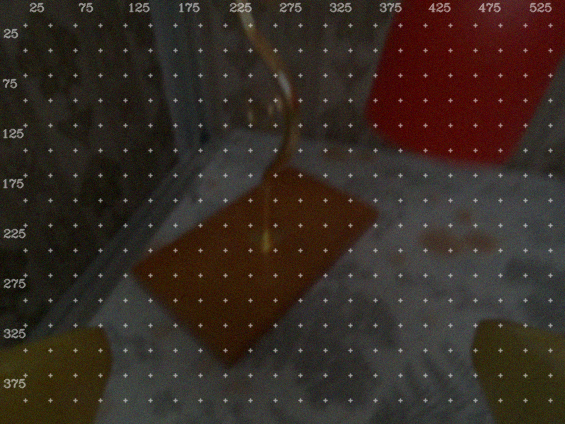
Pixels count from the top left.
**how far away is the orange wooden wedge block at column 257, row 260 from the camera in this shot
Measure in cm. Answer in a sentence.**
Seen from the camera, the orange wooden wedge block at column 257, row 260 lies at a depth of 31.8 cm.

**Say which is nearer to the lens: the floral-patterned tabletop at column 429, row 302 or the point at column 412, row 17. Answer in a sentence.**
In this photo, of the floral-patterned tabletop at column 429, row 302 and the point at column 412, row 17, the one closer to the camera is the point at column 412, row 17.

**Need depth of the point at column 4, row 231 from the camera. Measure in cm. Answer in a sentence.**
From the look of it, the point at column 4, row 231 is 29.1 cm from the camera.

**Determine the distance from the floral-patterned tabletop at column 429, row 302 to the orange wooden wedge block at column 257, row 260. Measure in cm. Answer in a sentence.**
The distance separating the floral-patterned tabletop at column 429, row 302 and the orange wooden wedge block at column 257, row 260 is roughly 15.2 cm.

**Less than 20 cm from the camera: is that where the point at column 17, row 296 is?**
No

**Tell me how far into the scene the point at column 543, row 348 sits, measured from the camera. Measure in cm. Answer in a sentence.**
The distance from the camera to the point at column 543, row 348 is 7.3 cm.

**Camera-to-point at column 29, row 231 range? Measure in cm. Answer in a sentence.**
The depth at the point at column 29, row 231 is 31.4 cm.

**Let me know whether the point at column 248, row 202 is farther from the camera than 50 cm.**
No

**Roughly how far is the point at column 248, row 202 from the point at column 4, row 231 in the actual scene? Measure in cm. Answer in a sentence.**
The distance from the point at column 248, row 202 to the point at column 4, row 231 is 20.9 cm.

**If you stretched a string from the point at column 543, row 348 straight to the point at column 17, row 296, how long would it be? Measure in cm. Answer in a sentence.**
Measured in 3D, the distance from the point at column 543, row 348 to the point at column 17, row 296 is 37.4 cm.

